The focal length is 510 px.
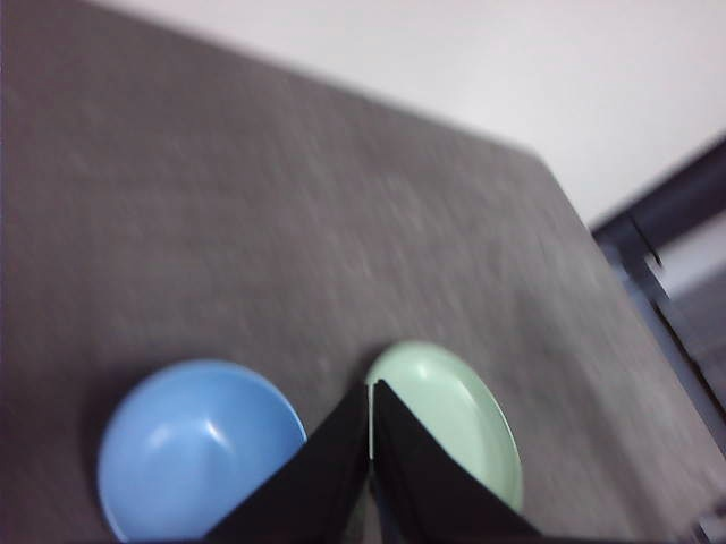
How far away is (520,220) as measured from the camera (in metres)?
0.944

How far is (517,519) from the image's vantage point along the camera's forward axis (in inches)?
2.74

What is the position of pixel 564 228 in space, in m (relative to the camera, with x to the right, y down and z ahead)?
(0.392, -0.091, 1.052)

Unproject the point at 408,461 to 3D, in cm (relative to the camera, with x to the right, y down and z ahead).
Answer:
(0.6, 3.1, 8.3)

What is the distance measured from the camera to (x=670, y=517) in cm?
70.6

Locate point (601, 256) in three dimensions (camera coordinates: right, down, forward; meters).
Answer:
(0.485, -0.034, 1.090)

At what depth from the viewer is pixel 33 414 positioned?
333 mm

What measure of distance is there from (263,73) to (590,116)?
75.1 cm

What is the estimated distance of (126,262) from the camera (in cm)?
42.9

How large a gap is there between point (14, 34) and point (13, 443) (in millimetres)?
392

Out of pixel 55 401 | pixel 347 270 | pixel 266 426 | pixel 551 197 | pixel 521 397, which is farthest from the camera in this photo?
pixel 551 197

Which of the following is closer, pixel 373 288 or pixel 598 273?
pixel 373 288

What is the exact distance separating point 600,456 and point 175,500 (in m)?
0.554

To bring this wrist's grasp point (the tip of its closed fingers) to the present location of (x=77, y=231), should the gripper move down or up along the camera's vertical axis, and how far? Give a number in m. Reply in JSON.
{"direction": "up", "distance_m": 0.063}

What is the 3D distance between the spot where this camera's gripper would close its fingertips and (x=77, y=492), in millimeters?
296

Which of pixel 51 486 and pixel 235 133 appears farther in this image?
pixel 235 133

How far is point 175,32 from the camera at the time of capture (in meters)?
0.640

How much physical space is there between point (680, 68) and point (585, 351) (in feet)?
2.293

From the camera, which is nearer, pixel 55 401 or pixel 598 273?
pixel 55 401

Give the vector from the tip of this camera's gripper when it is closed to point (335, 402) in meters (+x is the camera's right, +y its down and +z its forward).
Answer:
(-0.035, 0.091, 0.354)

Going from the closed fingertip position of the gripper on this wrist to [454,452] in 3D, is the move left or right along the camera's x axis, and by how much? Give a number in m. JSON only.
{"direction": "right", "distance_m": 0.083}

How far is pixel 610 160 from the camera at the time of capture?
1303mm

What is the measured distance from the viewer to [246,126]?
0.620m

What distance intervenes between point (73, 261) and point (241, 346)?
0.147 meters

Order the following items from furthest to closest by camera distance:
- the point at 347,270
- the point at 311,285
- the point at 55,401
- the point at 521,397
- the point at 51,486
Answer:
the point at 521,397 > the point at 347,270 > the point at 311,285 > the point at 55,401 > the point at 51,486

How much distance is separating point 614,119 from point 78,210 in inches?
44.06

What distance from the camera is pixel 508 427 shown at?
0.568 metres
